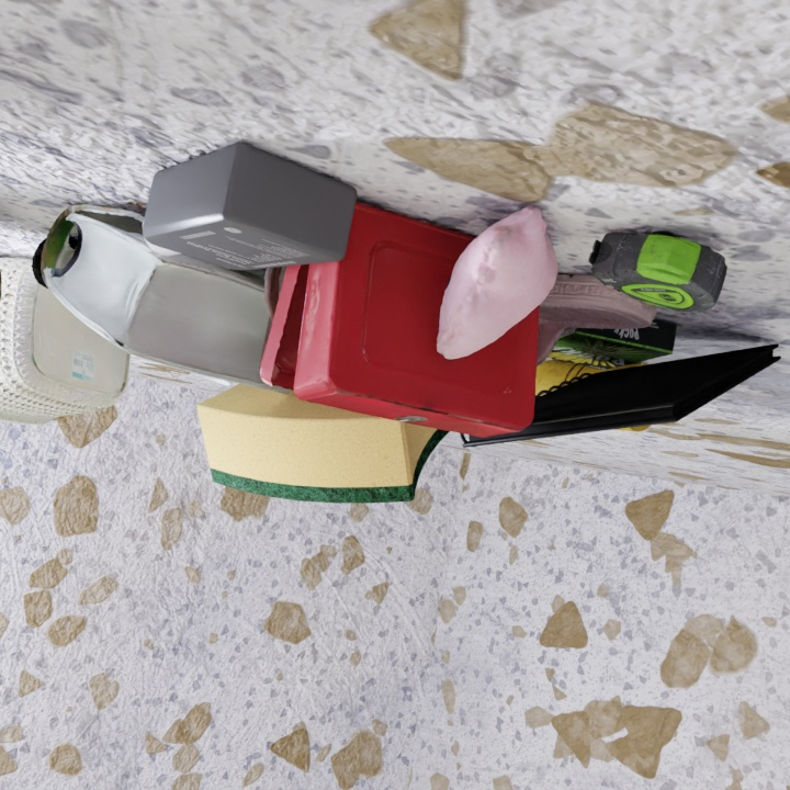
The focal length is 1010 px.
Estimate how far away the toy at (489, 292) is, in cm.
59.1
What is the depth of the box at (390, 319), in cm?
65.9
